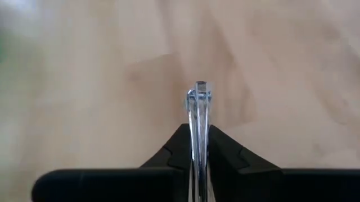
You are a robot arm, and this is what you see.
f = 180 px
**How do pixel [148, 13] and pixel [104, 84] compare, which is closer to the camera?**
Pixel [104, 84]

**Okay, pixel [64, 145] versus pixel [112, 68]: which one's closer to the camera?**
Pixel [64, 145]

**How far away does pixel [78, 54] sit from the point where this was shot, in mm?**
About 165mm

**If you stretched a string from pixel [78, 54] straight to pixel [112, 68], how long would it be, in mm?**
About 38mm

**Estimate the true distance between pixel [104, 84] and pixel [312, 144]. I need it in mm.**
About 159mm

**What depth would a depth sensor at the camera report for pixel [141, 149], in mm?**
About 126mm

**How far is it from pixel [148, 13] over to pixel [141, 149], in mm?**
About 130mm

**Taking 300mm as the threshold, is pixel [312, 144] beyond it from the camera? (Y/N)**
N

